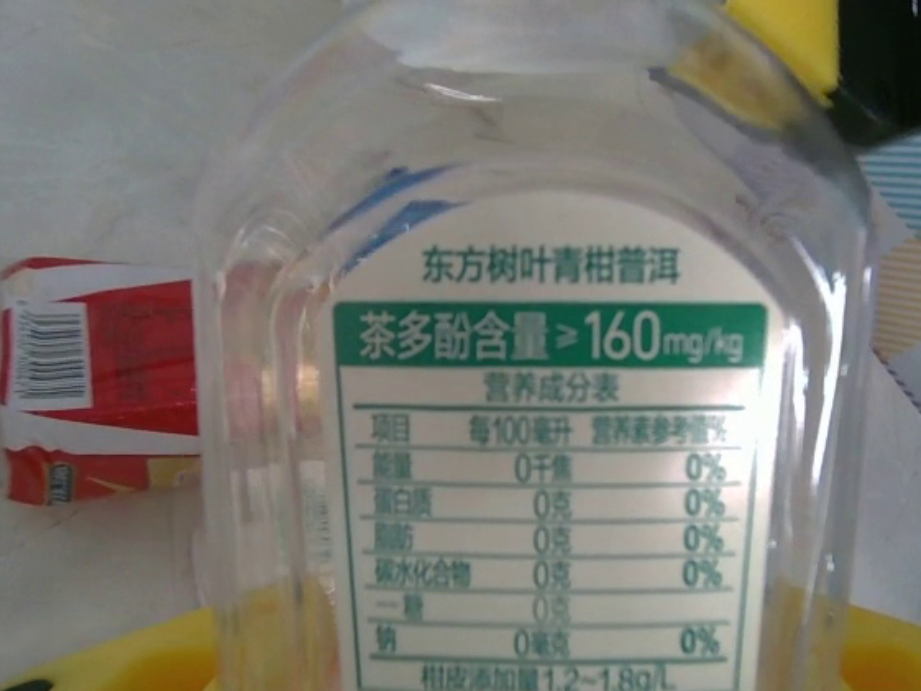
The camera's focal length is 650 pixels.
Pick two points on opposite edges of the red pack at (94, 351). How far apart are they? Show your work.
Physical span ≈ 7.1 cm
Opposite edges: (91, 261), (101, 494)
Span in the image = √((101 - 91)² + (494 - 261)²) = 233 px
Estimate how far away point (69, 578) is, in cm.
20.4
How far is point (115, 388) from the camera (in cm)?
17.9
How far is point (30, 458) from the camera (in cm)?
17.6
